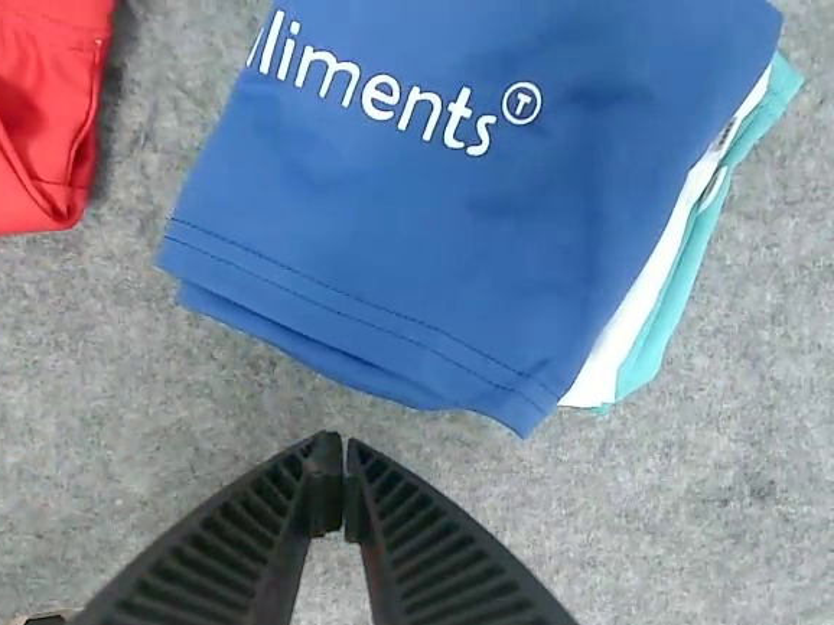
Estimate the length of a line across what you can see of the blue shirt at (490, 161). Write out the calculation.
Actual span ≈ 17.5 cm
Opposite edges: (251, 45), (702, 264)
Span in the image = √((702 − 251)² + (264 − 45)²) = 501 px
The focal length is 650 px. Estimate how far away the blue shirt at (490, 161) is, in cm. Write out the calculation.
Distance from the camera = focal length × actual span / span in the image = 650 × 17.5 / 501 = 22.7 cm
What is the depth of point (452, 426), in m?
0.275
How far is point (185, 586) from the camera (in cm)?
8.8
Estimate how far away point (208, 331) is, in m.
0.253
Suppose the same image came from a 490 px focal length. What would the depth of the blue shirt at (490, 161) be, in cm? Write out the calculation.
Distance from the camera = focal length × actual span / span in the image = 490 × 17.5 / 501 = 17.1 cm
